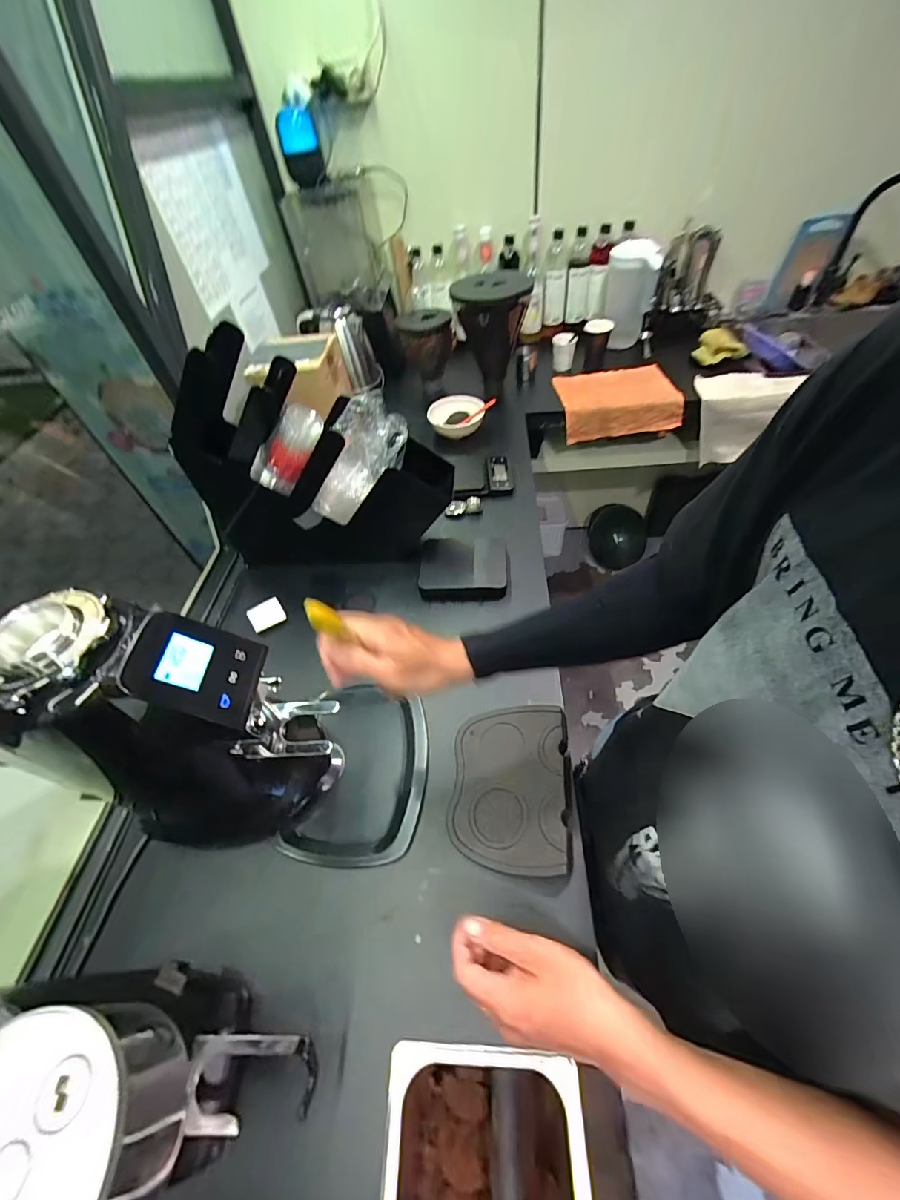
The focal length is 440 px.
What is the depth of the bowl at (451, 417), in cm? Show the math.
Opposite edges: (426, 416), (483, 416)
Actual size ≈ 14.7 cm
Apparent size = 483 - 426 = 57 px
Distance = focal length × actual size / apparent size = 440 × 14.7 / 57 = 113.5 cm
